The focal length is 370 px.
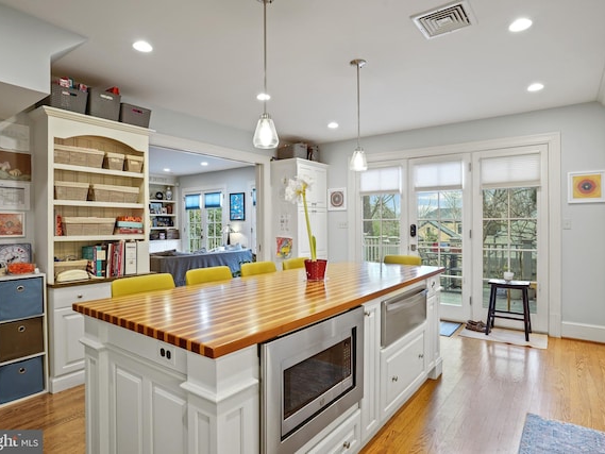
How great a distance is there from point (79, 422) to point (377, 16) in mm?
3178

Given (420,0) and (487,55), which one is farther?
(487,55)

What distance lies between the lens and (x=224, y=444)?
45.3 inches

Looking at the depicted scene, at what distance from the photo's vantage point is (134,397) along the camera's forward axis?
1.50 metres

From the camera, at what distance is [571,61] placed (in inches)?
111

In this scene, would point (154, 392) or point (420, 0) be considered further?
point (420, 0)

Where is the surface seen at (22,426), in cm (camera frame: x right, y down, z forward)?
(-176, 126, 233)

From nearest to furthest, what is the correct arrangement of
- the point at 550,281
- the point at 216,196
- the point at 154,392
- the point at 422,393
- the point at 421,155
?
the point at 154,392 → the point at 422,393 → the point at 550,281 → the point at 421,155 → the point at 216,196

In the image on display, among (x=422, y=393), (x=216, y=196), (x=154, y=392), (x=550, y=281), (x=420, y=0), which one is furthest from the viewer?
(x=216, y=196)

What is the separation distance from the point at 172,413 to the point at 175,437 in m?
0.08

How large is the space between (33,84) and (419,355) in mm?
3125

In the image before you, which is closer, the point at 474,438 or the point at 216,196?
the point at 474,438

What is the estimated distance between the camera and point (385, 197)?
520 cm

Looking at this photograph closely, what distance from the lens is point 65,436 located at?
7.24ft

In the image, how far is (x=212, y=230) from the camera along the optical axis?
916cm

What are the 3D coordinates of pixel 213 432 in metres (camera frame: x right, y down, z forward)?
(-0.28, 0.64, 1.14)

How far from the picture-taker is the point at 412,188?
16.2 feet

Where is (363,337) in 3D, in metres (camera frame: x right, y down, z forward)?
(0.32, 0.57, 1.89)

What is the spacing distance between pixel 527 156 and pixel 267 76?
3100 mm

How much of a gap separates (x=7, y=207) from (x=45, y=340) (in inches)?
41.6

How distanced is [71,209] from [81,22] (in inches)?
61.7

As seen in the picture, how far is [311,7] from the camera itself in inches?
84.3

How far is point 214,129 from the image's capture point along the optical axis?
4.47m
